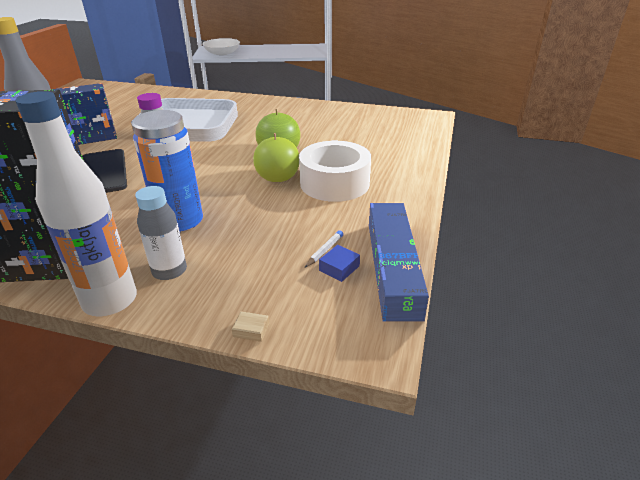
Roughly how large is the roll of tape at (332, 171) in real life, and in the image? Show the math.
Real span ≈ 10.2 cm
Opposite edges: (300, 171), (369, 171)
Span in the image = 369 − 300 = 69 px
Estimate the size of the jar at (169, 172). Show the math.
Real span ≈ 15.7 cm
Opposite edges: (154, 111), (184, 231)
Span in the image = √((184 − 154)² + (231 − 111)²) = 124 px
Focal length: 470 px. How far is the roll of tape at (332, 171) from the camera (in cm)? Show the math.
Depth = focal length × real span / span in the image = 470 × 10.2 / 69 = 69.5 cm
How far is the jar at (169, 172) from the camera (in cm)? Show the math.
Depth = focal length × real span / span in the image = 470 × 15.7 / 124 = 59.5 cm
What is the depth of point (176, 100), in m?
0.994
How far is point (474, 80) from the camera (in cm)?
294.6
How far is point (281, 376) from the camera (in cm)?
46.5
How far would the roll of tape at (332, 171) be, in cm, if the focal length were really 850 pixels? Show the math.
Depth = focal length × real span / span in the image = 850 × 10.2 / 69 = 125.7 cm
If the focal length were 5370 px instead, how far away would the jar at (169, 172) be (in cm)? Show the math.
Depth = focal length × real span / span in the image = 5370 × 15.7 / 124 = 679.9 cm
